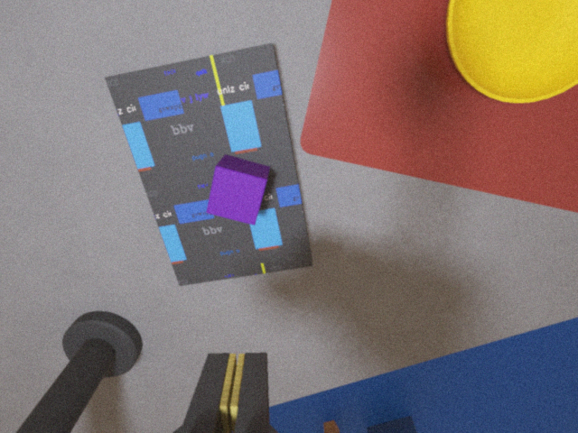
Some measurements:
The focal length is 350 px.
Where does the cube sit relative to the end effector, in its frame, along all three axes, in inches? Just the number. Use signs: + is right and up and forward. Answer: -1, +1, +7
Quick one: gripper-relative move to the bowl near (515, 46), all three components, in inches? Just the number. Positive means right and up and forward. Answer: +9, +5, +9
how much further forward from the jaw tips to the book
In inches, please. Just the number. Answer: 9
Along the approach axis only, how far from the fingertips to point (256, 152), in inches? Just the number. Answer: 9
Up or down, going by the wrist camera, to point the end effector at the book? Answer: up
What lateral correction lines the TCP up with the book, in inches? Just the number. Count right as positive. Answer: -3
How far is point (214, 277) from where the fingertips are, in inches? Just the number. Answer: 10
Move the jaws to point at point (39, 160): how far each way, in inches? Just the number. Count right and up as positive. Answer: -9, +1
